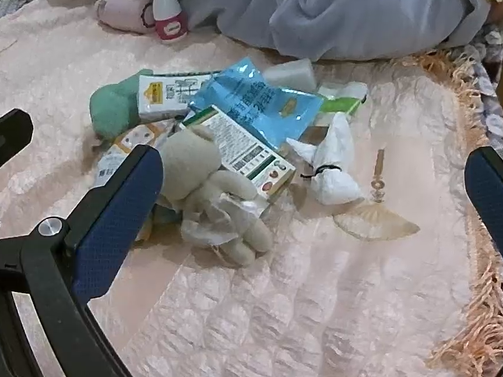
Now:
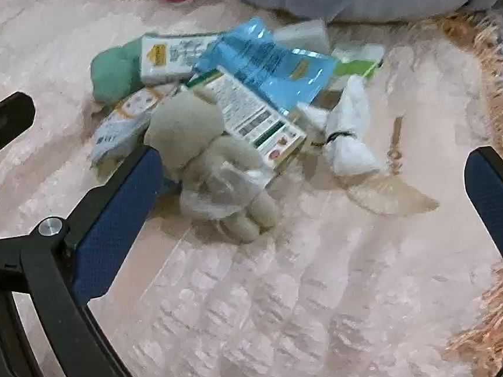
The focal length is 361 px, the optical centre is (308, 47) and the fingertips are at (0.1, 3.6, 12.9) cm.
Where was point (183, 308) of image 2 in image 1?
[187, 326]
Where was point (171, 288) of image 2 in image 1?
[174, 308]
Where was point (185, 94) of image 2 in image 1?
[183, 132]
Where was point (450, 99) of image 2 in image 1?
[429, 131]
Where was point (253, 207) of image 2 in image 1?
[249, 234]
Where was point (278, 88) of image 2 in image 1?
[268, 124]
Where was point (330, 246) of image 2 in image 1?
[320, 268]
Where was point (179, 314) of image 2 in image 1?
[183, 332]
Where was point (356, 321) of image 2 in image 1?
[346, 334]
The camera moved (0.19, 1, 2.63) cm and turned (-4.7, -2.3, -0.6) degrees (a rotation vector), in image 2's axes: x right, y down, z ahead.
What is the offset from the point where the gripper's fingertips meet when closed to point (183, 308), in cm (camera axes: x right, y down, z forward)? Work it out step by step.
In image 1: (187, 326)
Lens distortion: too large to triangulate
Depth ≈ 18.3 cm
Right of the camera ≈ -8.3 cm
Down from the camera ≈ 17.4 cm
Offset = (right, down, depth) − fingertips = (-8.3, 17.4, 18.3) − (0.1, 3.6, 12.9) = (-8.4, 13.8, 5.4) cm
Between the fingers? no
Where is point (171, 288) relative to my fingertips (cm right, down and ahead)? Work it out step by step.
In image 1: (174, 308)
Lens distortion: too large to triangulate
Depth ≈ 19.6 cm
Right of the camera ≈ -9.5 cm
Down from the camera ≈ 16.7 cm
Offset = (right, down, depth) − fingertips = (-9.5, 16.7, 19.6) − (0.1, 3.6, 12.9) = (-9.6, 13.1, 6.7) cm
Between the fingers? no
